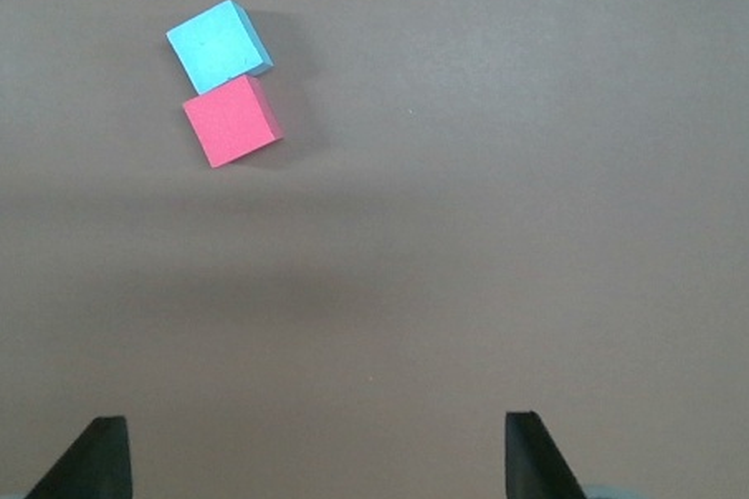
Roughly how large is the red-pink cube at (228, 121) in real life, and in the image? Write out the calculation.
Actual span ≈ 6.5 cm
Endpoints: (196, 136), (267, 104)
Span in pixels = √((267 − 196)² + (136 − 104)²) = 78 px
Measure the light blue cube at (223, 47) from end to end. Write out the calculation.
Actual span ≈ 6.4 cm
Endpoints: (186, 67), (255, 31)
Span in pixels = √((255 − 186)² + (67 − 31)²) = 78 px
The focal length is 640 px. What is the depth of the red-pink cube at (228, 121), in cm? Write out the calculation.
Distance from the camera = focal length × actual span ÷ span in pixels = 640 × 6.5 ÷ 78 = 53.3 cm
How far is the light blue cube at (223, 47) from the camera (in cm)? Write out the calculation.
Distance from the camera = focal length × actual span ÷ span in pixels = 640 × 6.4 ÷ 78 = 52.5 cm
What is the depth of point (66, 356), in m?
0.626
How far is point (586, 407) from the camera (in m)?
0.611
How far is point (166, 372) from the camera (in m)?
0.624
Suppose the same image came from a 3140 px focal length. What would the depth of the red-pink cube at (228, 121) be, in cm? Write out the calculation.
Distance from the camera = focal length × actual span ÷ span in pixels = 3140 × 6.5 ÷ 78 = 261.7 cm
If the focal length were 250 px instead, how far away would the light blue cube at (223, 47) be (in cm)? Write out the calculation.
Distance from the camera = focal length × actual span ÷ span in pixels = 250 × 6.4 ÷ 78 = 20.5 cm
